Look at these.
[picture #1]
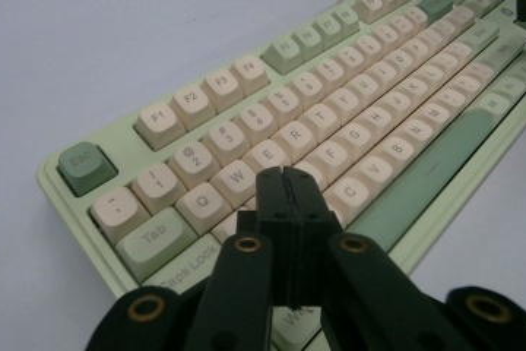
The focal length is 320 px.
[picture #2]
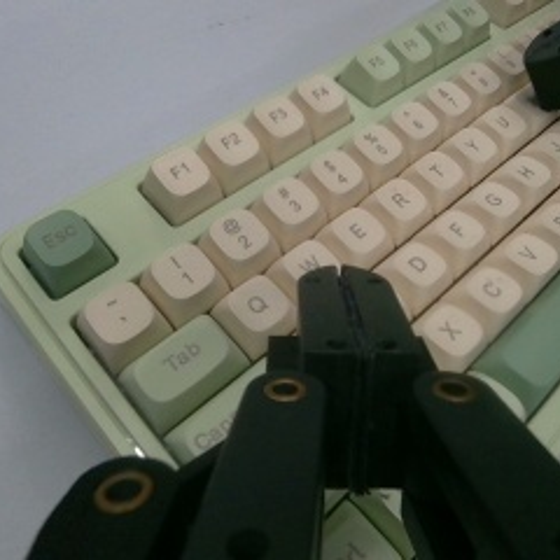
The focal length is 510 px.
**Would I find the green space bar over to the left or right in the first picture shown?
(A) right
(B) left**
(A)

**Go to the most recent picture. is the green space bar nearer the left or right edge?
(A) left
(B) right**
(B)

